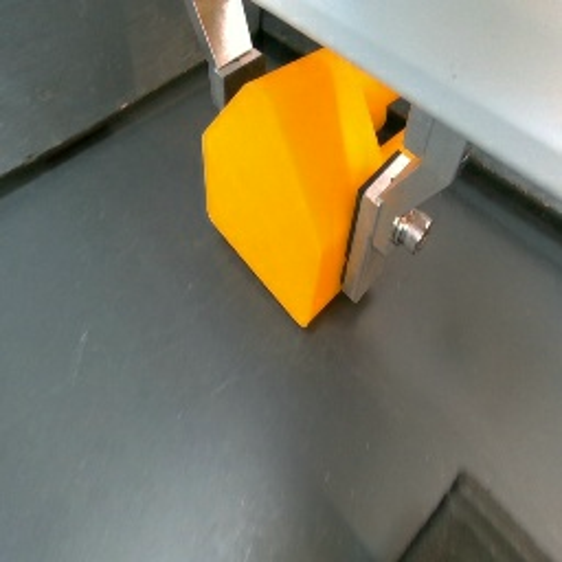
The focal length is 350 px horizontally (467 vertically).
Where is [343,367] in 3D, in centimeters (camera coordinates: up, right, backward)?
(-2.4, 2.6, -12.9)

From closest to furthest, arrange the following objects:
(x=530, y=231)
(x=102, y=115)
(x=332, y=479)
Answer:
(x=332, y=479)
(x=530, y=231)
(x=102, y=115)

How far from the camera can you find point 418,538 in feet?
0.26

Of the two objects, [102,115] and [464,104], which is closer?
[464,104]

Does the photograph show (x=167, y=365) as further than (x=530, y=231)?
No

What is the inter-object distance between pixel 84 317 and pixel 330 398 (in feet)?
0.33

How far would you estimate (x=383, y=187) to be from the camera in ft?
0.35

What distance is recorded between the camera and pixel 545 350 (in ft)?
0.43

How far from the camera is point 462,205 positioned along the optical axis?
0.17 meters

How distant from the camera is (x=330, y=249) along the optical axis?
0.12 meters

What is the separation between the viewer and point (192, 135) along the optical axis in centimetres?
19.7

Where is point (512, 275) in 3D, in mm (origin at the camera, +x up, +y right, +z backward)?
(3, 103, -148)

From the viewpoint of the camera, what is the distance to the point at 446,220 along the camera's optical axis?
0.16m

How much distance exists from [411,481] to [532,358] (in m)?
0.06

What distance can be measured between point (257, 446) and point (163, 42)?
0.607 feet

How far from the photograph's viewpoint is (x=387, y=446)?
0.12 metres

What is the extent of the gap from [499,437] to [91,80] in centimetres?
22.7

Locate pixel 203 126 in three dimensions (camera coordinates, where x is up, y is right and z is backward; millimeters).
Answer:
(69, -42, -201)

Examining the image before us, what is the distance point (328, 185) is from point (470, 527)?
0.266 ft

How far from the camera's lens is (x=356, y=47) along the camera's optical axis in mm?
73

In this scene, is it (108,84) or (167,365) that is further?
(108,84)

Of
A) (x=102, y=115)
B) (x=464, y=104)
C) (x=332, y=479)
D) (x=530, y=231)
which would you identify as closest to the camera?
(x=464, y=104)

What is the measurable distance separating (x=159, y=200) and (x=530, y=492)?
17.3 centimetres
